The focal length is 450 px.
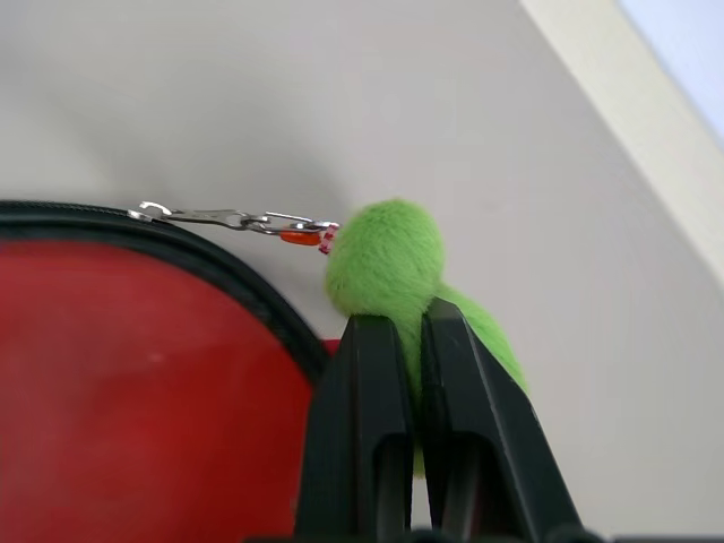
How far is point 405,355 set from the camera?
3.15 inches

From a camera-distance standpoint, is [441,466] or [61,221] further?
[61,221]

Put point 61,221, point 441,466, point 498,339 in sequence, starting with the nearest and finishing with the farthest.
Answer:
point 441,466
point 498,339
point 61,221

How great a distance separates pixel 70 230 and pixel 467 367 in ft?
0.387

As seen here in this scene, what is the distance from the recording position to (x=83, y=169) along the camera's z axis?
13.6cm

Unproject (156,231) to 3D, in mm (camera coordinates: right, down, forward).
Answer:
(-61, -12, 135)

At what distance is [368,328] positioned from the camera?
0.259 ft

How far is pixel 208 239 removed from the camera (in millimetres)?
144

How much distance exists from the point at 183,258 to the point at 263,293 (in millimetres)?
27

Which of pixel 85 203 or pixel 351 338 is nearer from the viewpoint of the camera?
pixel 351 338

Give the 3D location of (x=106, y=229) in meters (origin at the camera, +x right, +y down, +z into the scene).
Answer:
(-0.074, -0.012, 0.130)

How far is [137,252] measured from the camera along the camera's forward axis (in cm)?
13.3

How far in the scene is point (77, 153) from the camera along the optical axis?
0.447 feet

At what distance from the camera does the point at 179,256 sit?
0.451ft

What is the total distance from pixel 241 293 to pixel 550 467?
10.6 centimetres

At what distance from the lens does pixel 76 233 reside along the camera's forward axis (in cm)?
12.7

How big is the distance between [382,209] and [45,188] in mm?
105
